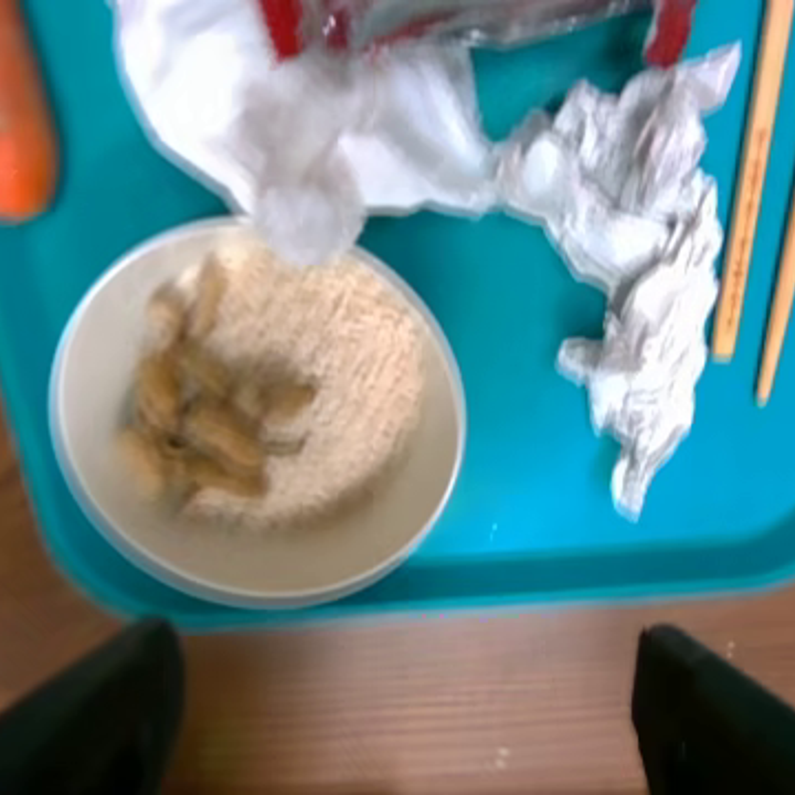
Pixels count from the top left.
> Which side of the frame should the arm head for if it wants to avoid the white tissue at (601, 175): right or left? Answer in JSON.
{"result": "left"}
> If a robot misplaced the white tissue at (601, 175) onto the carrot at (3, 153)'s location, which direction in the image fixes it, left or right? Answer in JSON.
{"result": "right"}
